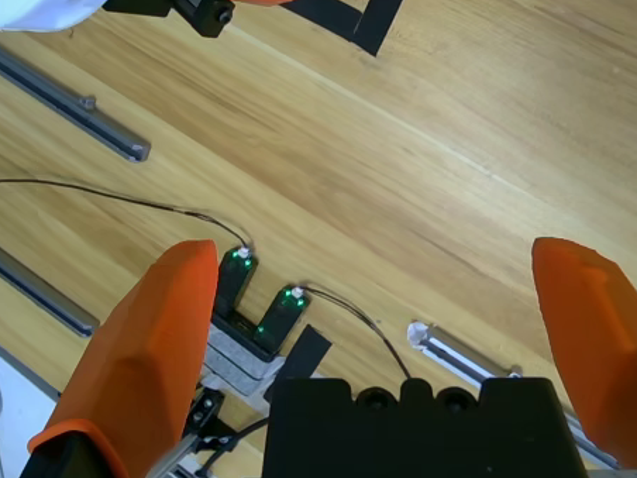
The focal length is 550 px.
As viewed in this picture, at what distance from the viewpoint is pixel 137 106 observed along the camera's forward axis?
44.3 cm

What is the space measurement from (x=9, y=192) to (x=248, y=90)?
28.2 centimetres

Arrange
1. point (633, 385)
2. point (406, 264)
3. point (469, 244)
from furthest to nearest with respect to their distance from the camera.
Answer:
point (406, 264)
point (469, 244)
point (633, 385)

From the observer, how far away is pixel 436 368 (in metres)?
0.397

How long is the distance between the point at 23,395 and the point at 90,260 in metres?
0.220

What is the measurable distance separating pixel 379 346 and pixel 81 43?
33.6cm

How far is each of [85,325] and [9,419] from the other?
0.224m

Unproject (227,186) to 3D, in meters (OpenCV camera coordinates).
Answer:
(-0.069, -0.040, 0.429)

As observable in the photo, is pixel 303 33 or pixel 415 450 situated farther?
pixel 303 33

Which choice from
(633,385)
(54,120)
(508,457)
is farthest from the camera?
(54,120)

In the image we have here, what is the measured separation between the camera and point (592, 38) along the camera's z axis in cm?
29.8

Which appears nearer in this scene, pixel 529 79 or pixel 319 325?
pixel 529 79

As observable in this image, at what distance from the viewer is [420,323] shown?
1.289 feet

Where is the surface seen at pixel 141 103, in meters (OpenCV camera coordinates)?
(-0.138, -0.106, 0.440)

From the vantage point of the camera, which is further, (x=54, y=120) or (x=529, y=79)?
(x=54, y=120)

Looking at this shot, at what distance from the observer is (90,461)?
0.275ft

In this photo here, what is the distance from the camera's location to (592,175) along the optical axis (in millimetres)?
318

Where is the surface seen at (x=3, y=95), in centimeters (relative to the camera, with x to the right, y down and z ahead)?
(-27.8, -12.7, 50.0)

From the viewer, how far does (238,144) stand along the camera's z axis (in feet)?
1.359

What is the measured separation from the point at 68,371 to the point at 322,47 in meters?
0.419

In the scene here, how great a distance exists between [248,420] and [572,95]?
36.7 cm

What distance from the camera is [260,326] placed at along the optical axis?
1.437 ft

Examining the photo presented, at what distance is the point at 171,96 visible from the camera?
42.7 cm
